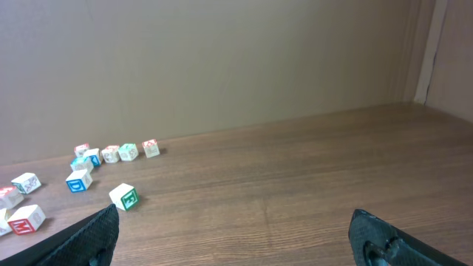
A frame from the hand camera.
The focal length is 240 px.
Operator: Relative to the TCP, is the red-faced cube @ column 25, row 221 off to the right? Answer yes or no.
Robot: no
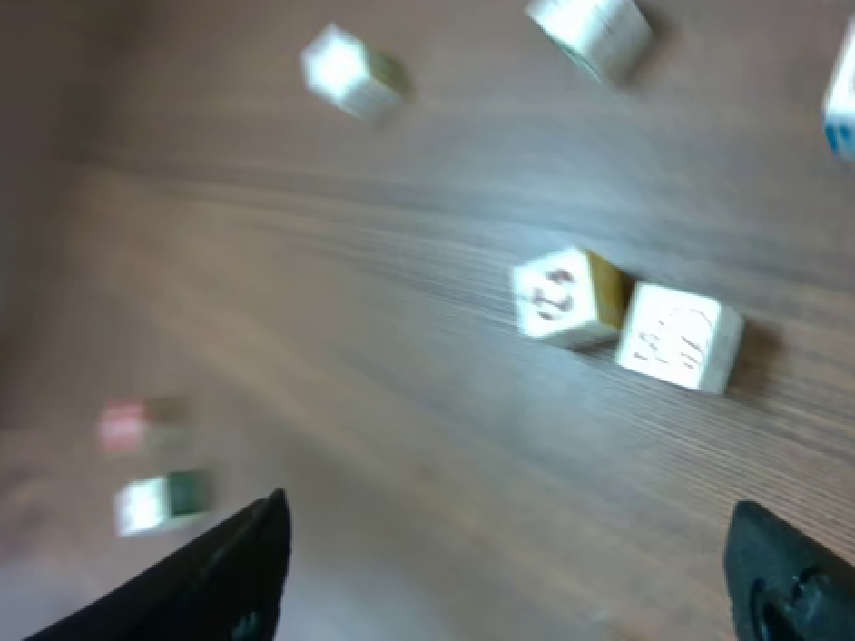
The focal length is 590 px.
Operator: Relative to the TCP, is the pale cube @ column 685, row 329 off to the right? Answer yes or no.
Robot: yes
